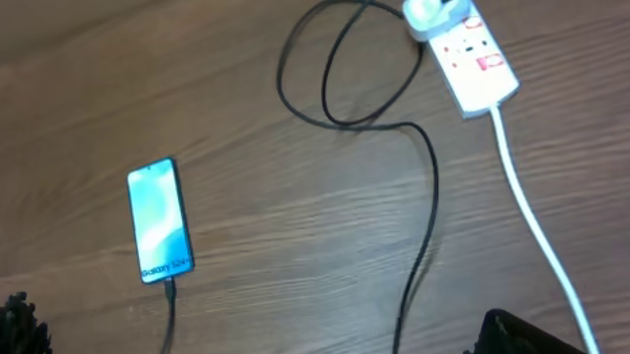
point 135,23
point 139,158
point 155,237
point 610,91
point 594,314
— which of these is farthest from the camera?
point 135,23

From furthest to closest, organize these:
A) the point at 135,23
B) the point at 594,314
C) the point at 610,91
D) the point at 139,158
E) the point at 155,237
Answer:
1. the point at 135,23
2. the point at 139,158
3. the point at 155,237
4. the point at 610,91
5. the point at 594,314

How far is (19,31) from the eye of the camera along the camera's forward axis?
0.668 meters

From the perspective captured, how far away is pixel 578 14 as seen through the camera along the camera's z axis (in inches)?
20.62

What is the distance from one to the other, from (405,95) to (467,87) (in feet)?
0.235

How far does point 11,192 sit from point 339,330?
54.8cm

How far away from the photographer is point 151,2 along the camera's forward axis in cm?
67.2

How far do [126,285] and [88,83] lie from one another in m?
0.331

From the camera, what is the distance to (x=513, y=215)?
1.595 ft

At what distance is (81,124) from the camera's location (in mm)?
644

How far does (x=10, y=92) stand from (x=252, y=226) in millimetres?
517

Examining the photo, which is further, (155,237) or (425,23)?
(155,237)

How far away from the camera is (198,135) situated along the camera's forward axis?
593 millimetres

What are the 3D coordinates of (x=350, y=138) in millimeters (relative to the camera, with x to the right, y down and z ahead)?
(41, -47, 545)

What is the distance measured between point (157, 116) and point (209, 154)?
11.0cm

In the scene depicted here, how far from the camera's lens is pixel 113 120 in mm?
632

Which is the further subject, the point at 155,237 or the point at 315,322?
the point at 155,237

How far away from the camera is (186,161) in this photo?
58.8cm

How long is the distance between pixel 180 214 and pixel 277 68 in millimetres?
234

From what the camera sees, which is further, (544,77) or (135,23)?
(135,23)

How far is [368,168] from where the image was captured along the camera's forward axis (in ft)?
1.743

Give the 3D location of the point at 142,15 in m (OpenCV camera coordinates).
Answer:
(-0.277, -0.259, 0.671)

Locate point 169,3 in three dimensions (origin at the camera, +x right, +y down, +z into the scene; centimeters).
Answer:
(-23.0, -27.4, 66.4)
